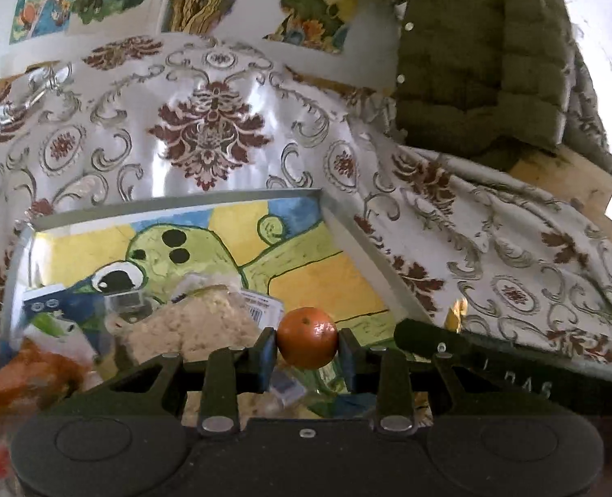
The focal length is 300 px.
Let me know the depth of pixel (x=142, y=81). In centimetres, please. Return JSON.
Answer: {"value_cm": 36.3}
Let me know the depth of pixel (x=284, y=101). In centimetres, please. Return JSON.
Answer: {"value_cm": 44.7}
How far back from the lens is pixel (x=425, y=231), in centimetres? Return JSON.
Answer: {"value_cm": 42.2}
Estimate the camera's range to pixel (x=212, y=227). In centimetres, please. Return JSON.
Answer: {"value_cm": 31.4}
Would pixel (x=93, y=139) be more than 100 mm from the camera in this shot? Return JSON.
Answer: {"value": true}
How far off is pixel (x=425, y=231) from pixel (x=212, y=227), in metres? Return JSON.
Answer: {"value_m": 0.296}
